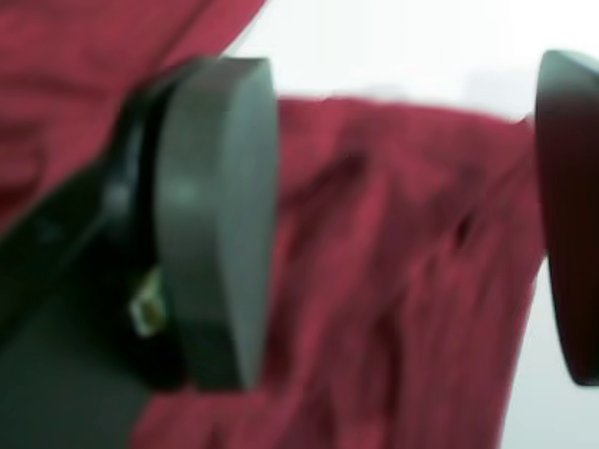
<question>What's the distance to the spot at (225,17) from the camera position? Answer in a sentence.</question>
<answer>It's roughly 9.8 in from the lens.</answer>
<question>Going by depth from the camera, is the spot at (176,99) the nearer one relative to the spot at (318,395)?</question>
<answer>yes</answer>
<question>Find the distance between the spot at (318,395) and the spot at (123,356). Tell me briefly.</question>
<answer>Somewhere around 6.5 in.</answer>
<question>How far apart, point to point, are the spot at (176,99) and the spot at (523,298)? Tell me briefly.</question>
<answer>Around 7.2 in.</answer>
<question>Pick the farther one: the spot at (523,298) or the spot at (123,356). Tell me briefly.</question>
<answer>The spot at (523,298), by depth.</answer>
<question>I need the actual distance from the spot at (369,42) to the spot at (225,17), not the on-screen one. Tell me briefly.</question>
<answer>About 1.8 in.</answer>
